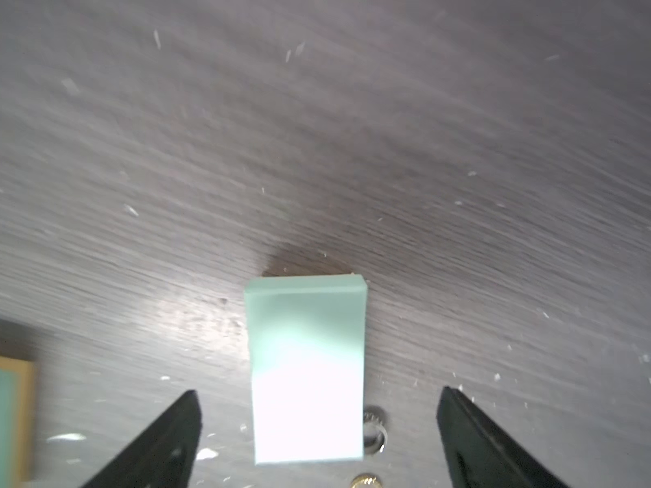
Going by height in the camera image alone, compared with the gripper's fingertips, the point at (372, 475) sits lower.
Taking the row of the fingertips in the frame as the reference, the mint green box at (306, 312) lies above it.
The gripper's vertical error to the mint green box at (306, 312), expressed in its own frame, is 0.6 inches up.
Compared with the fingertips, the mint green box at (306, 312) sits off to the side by 0.4 inches to the left.
